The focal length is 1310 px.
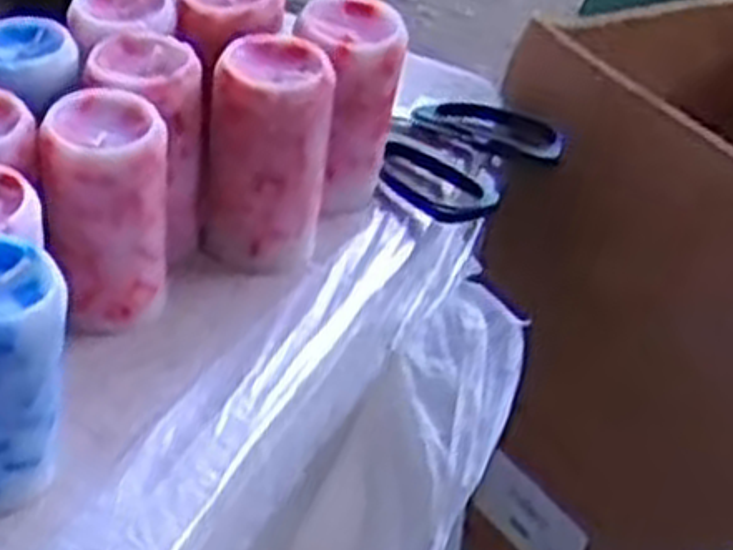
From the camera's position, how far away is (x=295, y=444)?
0.55 meters

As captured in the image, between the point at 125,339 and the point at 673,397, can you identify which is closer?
the point at 125,339

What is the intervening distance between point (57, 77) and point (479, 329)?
0.24 meters

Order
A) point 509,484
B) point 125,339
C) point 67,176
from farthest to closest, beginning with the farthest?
point 509,484 → point 125,339 → point 67,176

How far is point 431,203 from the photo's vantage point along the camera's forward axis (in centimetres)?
65.3

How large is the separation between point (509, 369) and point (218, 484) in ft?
0.62

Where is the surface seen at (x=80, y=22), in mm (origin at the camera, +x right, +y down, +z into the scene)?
(-131, -117, 589)

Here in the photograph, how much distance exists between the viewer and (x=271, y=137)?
56.4cm

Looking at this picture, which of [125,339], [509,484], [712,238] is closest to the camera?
[125,339]

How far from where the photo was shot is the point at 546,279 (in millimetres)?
713

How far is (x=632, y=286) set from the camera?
0.69 metres

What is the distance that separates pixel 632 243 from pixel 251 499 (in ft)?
0.82

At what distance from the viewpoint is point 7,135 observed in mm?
498

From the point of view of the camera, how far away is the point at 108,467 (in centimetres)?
50.3

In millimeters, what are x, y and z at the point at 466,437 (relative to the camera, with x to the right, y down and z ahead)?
(42, 73, 611)

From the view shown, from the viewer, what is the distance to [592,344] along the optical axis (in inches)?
28.42

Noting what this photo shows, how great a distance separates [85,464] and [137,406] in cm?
4.0

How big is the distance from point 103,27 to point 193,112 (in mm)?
63

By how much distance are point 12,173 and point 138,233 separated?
0.07m

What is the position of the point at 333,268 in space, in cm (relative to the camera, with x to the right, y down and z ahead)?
(-1.6, -0.3, 59.9)

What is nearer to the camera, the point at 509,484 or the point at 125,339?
the point at 125,339

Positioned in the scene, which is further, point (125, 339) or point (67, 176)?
point (125, 339)

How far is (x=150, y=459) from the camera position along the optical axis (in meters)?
0.51
